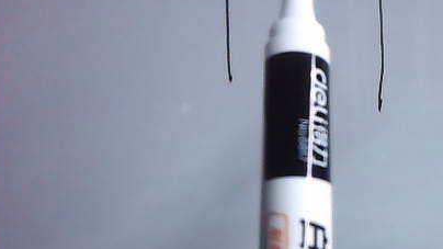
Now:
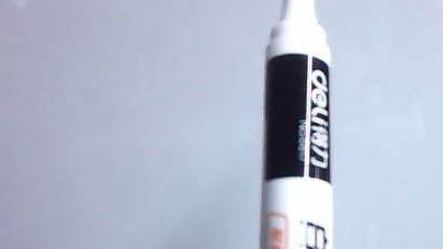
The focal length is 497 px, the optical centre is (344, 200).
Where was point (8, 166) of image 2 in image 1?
out of view
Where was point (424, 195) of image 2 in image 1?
out of view
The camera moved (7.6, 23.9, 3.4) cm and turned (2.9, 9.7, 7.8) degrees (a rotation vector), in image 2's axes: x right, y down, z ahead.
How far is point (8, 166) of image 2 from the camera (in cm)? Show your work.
Same point in image 1: out of view, so can't triangulate
Depth ~ 43.6 cm
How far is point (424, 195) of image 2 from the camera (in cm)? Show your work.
Same point in image 1: out of view, so can't triangulate
Depth ~ 40.6 cm
